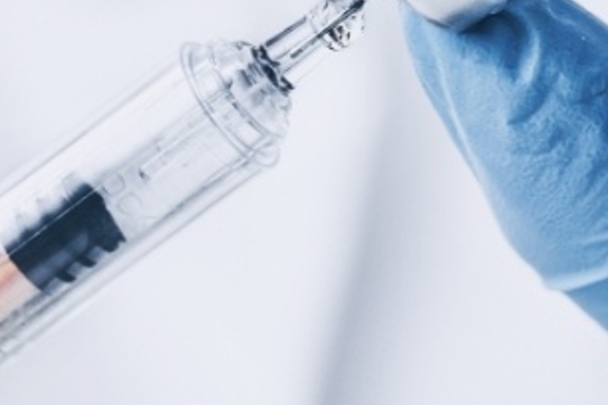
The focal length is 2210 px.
max dimension of the black rubber plunger seal (cm): 1.2
the black rubber plunger seal depth from viewpoint (cm): 25.5
the black rubber plunger seal width, estimated (cm): 0.8
